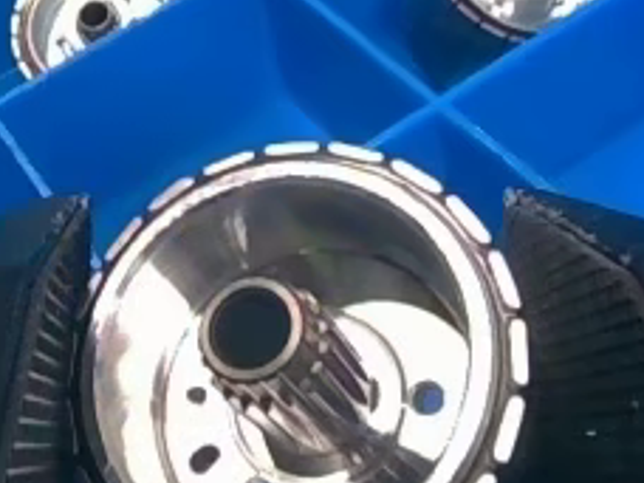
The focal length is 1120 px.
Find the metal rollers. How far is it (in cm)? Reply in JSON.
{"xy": [297, 396], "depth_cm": 8.6}
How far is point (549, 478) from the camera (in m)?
0.09
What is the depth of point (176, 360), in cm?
9.5
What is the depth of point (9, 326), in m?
0.08
